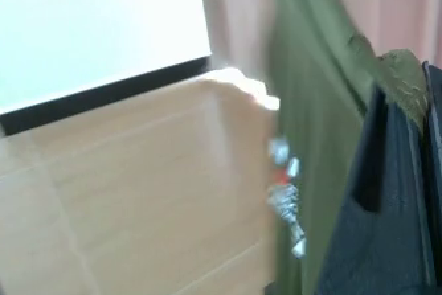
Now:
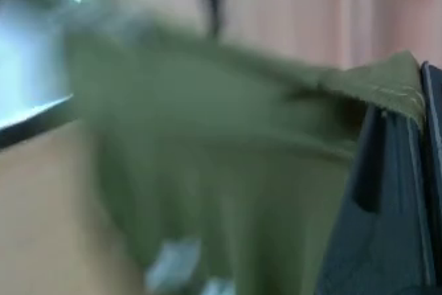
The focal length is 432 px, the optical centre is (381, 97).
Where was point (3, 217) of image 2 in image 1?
[107, 157]
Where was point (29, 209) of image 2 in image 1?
[128, 153]
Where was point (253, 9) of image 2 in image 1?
out of view
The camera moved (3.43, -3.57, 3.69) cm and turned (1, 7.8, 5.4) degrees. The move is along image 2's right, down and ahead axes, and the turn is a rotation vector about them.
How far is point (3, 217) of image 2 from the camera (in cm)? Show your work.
In image 1: (107, 157)
Lens distortion: too large to triangulate
Depth ≈ 131.9 cm
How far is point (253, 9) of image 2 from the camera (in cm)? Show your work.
In image 1: out of view, so can't triangulate
Depth ≈ 100.9 cm
